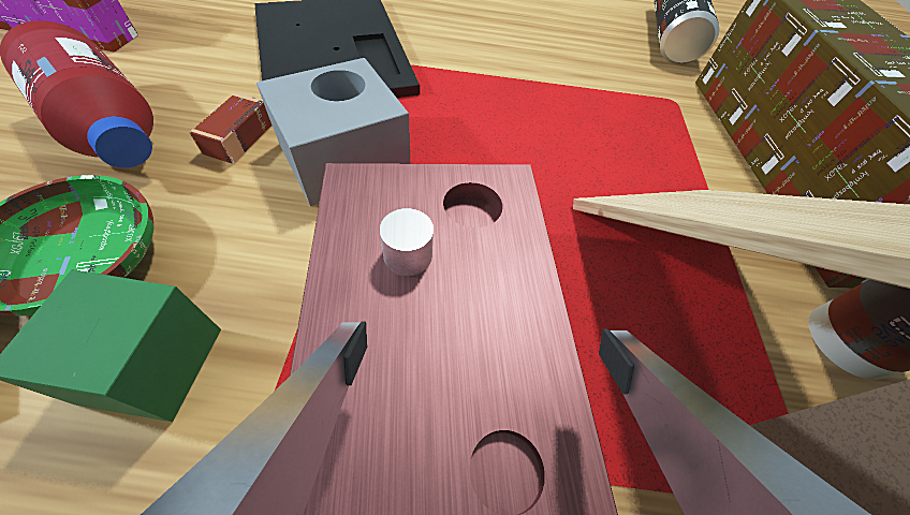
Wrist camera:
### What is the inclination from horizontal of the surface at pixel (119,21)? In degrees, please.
90°

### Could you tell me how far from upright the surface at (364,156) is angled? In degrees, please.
0°

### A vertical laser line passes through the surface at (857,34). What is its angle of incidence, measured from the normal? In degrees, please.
0°

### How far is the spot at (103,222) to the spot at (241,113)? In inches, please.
4.6 inches

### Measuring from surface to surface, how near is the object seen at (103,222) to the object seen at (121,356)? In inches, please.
0.4 inches

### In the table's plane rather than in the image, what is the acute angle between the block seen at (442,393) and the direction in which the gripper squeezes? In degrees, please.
85°

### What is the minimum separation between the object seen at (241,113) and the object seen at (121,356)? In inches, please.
5.0 inches

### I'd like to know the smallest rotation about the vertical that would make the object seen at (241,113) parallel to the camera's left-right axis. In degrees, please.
71°

